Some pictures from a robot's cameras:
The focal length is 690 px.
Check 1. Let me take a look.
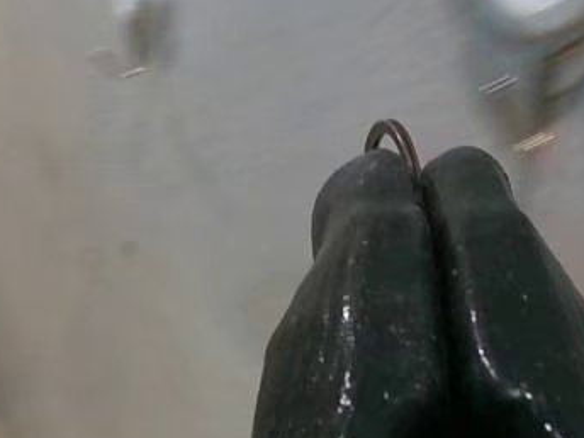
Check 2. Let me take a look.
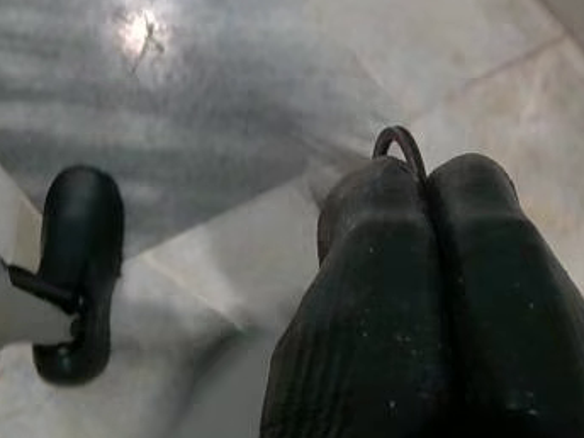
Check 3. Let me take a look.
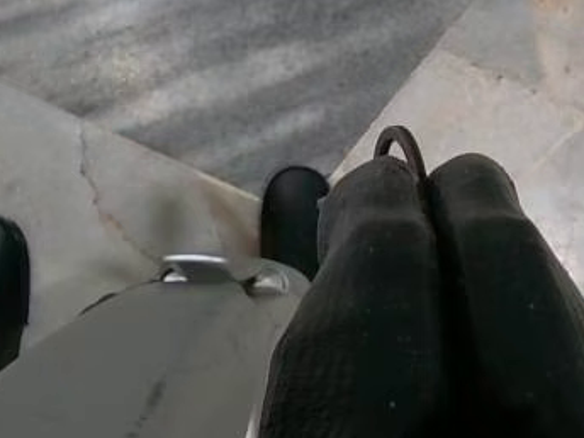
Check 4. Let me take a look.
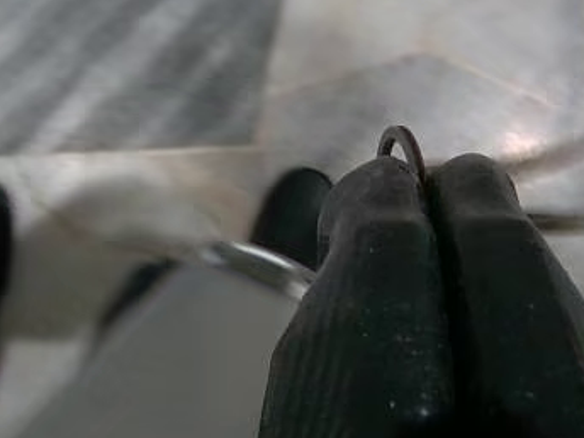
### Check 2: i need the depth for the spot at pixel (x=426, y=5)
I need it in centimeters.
62 cm

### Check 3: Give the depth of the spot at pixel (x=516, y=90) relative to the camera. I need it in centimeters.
60 cm

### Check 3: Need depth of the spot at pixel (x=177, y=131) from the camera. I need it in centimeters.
63 cm

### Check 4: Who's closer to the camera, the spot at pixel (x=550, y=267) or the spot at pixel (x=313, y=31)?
the spot at pixel (x=550, y=267)

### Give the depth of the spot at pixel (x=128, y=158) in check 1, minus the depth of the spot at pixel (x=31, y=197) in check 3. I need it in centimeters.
-27 cm

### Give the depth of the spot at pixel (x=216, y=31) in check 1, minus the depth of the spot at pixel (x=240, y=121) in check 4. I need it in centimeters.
-37 cm

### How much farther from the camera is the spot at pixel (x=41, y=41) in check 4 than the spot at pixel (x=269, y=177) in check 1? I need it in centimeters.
39 cm

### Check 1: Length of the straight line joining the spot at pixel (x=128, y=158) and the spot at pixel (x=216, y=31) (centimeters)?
14 cm

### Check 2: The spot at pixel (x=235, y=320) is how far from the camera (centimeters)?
63 cm

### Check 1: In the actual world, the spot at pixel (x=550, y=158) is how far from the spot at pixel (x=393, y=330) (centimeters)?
10 cm

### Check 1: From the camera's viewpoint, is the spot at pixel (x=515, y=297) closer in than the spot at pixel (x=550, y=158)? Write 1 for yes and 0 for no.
1

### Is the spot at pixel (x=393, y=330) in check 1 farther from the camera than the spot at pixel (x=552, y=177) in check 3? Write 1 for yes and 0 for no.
0

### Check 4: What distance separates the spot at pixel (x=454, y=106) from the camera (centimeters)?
60 cm

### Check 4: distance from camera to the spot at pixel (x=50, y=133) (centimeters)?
64 cm

